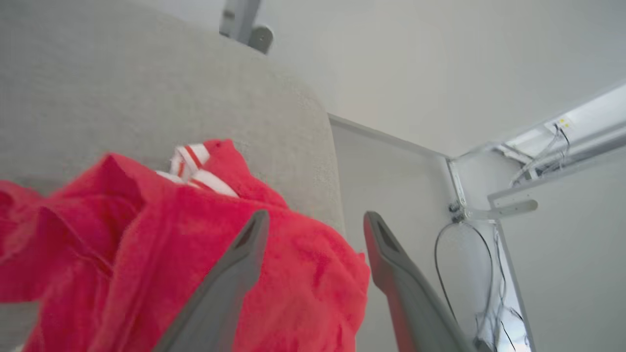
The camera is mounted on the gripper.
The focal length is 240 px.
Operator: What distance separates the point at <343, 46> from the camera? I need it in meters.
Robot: Approximately 0.535 meters
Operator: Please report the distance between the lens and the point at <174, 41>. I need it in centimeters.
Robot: Approximately 25.7 centimeters
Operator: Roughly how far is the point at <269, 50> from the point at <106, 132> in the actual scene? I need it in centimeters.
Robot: Approximately 43.3 centimeters
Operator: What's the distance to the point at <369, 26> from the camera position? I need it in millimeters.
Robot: Approximately 491 millimeters
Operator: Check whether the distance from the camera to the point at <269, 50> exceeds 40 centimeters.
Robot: Yes
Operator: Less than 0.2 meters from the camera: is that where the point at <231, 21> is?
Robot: No
